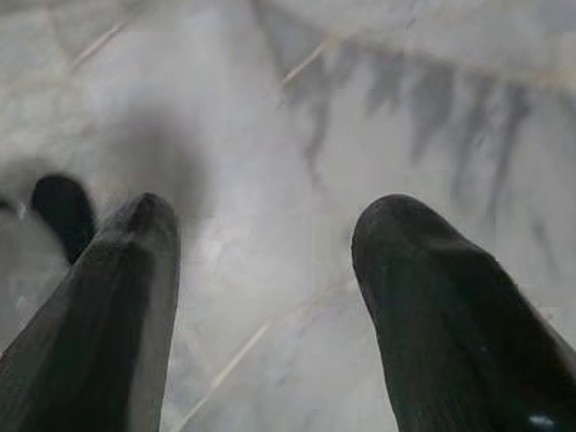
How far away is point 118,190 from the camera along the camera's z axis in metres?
0.645

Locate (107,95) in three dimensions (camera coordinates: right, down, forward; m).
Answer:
(-0.205, -0.137, 0.636)

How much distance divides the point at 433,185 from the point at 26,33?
19.63 inches

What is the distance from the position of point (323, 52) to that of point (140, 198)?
0.621 metres

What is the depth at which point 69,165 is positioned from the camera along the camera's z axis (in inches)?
24.97

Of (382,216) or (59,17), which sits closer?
(382,216)

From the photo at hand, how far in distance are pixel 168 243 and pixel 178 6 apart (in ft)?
2.026

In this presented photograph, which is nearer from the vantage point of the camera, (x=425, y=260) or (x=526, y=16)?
(x=425, y=260)

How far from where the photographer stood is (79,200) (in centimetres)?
63.2

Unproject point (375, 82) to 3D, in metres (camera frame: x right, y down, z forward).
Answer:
(0.101, -0.156, 0.689)

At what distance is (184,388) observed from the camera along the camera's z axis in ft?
2.190

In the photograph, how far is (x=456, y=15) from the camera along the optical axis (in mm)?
704

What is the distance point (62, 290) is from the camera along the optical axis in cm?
6.6

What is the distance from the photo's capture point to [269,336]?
0.681 metres

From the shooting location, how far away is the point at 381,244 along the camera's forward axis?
0.302ft

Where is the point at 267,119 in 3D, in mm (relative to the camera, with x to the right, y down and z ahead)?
(-24, -111, 668)

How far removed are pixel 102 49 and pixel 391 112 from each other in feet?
1.118

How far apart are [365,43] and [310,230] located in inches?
8.92

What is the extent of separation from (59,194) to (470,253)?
0.611m

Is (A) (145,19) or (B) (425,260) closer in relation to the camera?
(B) (425,260)

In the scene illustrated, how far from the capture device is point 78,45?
2.057 feet
